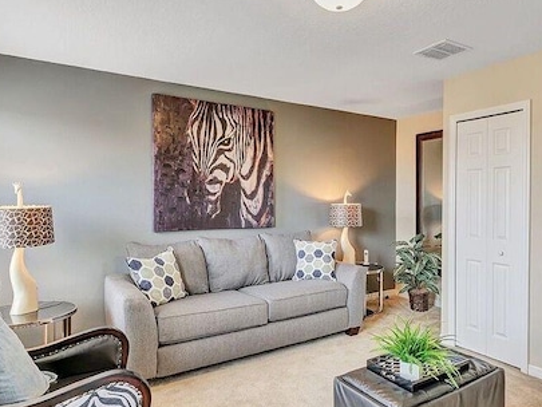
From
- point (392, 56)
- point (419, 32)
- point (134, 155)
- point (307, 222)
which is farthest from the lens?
point (307, 222)

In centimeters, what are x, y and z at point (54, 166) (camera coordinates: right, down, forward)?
(-173, -30, 345)

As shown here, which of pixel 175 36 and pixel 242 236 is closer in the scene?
pixel 175 36

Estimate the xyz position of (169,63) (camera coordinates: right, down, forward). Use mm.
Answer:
(-787, -1099, 3291)

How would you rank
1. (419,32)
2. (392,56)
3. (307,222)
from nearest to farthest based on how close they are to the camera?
(419,32) < (392,56) < (307,222)

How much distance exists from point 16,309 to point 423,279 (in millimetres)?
3887

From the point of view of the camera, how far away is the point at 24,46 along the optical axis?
3025 millimetres

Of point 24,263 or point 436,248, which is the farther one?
point 436,248

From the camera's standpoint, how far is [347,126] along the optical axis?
503 centimetres

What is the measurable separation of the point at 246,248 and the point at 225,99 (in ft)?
4.94

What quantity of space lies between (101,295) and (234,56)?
7.41ft

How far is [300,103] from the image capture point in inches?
182

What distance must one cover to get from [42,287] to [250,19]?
8.55 ft

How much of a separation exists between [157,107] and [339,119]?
220 cm

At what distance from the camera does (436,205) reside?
16.2 ft

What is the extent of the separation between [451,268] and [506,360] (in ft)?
2.71

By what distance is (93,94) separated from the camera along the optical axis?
357 centimetres

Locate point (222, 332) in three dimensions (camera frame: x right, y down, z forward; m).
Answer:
(-0.36, 0.99, 3.18)

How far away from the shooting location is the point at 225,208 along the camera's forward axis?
416cm

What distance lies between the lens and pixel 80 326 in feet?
11.6

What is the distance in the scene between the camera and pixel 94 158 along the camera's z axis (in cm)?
359

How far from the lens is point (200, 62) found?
3235 millimetres

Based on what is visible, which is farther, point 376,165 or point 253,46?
point 376,165
